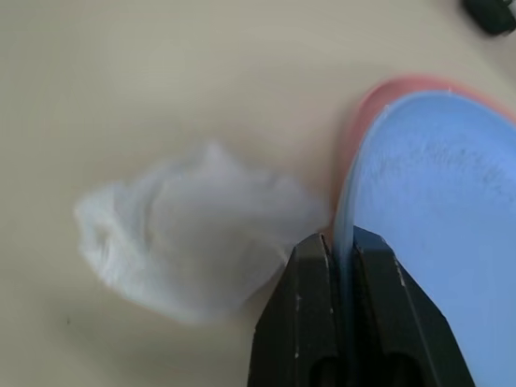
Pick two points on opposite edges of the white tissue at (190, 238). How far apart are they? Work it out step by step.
True span ~ 8.9 cm
Edge pixels: (98, 276), (308, 192)
Span in the image = sqrt((308 - 98)**2 + (276 - 192)**2) = 226 px
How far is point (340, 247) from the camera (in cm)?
8.4
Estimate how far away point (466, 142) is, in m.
0.175
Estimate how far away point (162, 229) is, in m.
0.126
